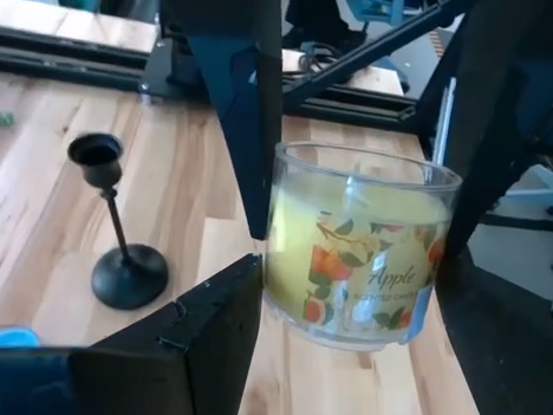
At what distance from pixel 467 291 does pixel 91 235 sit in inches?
16.07

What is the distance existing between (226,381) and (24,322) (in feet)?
1.157

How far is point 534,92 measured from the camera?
82mm

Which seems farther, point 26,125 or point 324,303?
point 26,125

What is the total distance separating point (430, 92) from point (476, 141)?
21.00 inches

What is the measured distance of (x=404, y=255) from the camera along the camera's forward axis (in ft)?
0.285

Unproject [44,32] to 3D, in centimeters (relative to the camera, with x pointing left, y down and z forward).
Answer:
(34.2, -25.9, 60.6)

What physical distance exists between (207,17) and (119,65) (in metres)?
0.576

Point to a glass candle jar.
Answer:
[352,247]

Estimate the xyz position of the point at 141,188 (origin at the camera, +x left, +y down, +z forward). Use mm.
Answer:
(157, -22, 467)

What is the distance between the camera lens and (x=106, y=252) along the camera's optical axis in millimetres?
408

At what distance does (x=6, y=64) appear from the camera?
0.546 m

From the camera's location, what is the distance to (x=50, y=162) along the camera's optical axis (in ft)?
1.539

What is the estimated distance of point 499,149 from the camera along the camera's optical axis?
3.51 inches

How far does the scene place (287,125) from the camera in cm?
59.0

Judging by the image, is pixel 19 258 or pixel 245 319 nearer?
pixel 245 319

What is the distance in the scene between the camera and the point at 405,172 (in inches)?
4.46

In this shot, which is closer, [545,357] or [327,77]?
[545,357]
